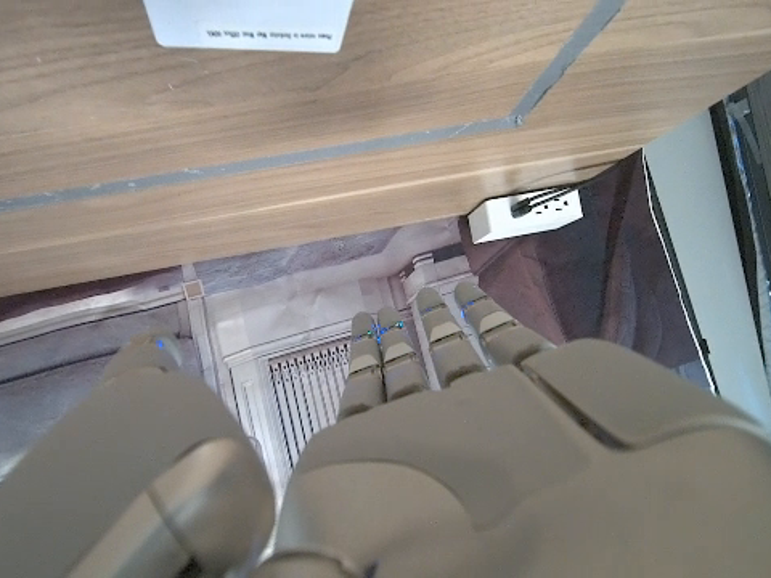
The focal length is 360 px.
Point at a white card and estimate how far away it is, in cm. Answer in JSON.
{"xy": [235, 24], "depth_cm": 15.9}
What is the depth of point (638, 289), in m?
0.629
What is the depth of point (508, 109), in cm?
28.4
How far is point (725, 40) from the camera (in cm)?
25.3
